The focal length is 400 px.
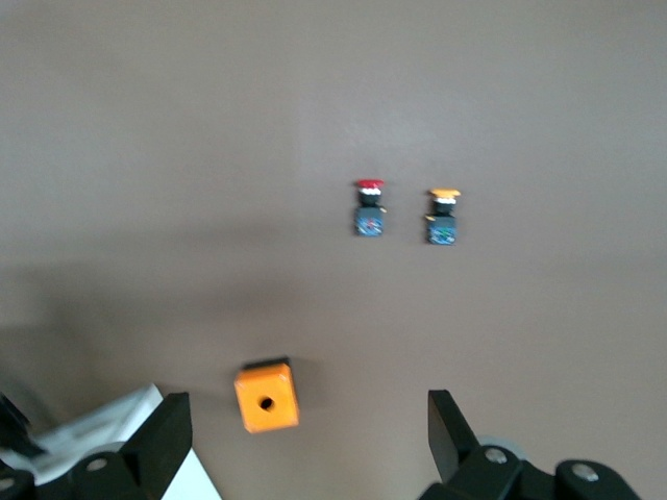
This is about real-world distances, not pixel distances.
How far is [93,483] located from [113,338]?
582mm

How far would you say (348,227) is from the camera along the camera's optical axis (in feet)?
1.922

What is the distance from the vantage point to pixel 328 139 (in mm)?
562

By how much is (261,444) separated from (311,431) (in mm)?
83

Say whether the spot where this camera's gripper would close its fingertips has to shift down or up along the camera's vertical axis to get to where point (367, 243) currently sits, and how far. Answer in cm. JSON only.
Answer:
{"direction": "up", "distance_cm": 7.2}

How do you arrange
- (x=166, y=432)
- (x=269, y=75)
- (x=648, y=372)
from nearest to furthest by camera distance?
(x=166, y=432) < (x=269, y=75) < (x=648, y=372)

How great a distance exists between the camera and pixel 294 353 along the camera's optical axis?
2.026 feet

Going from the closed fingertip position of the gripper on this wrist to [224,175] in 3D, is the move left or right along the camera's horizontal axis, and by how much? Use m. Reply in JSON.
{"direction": "left", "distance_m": 0.145}

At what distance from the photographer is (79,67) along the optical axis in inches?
20.97

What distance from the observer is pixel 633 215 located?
59.8 cm

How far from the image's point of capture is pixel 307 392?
631mm

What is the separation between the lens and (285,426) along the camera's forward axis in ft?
2.099

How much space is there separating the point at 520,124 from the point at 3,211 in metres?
0.741

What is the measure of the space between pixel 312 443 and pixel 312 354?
0.154 metres

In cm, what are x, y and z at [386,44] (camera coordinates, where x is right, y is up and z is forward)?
(6.8, 28.0, 54.1)

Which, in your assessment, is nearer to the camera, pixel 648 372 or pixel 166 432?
pixel 166 432

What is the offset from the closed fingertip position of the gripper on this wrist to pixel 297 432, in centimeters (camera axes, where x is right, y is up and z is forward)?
(-5.1, -23.1, 48.0)

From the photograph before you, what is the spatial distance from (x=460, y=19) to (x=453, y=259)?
0.331 metres

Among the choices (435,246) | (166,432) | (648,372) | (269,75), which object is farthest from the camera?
(648,372)

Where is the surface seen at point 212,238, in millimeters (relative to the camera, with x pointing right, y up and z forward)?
(-178, 20, 581)

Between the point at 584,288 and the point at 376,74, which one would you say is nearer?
the point at 376,74

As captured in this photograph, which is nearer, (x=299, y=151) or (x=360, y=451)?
(x=299, y=151)

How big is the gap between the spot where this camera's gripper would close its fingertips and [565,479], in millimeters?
95

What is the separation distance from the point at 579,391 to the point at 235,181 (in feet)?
2.077

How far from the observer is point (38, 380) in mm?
610

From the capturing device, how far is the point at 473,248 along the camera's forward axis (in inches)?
23.56

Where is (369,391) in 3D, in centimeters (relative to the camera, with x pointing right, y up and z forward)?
(5.3, -22.0, 63.4)
